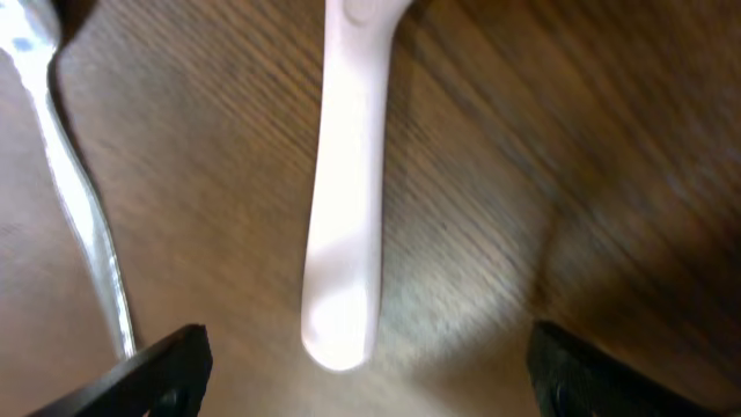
Counting the white utensil handle at pixel x=343, y=248 and the thin steel utensil handle at pixel x=75, y=191, how many lie further left in the image than the thin steel utensil handle at pixel x=75, y=191: none or one?
none
Which side edge of the frame is the thin steel utensil handle at pixel x=75, y=191 closest to: right or left?
left
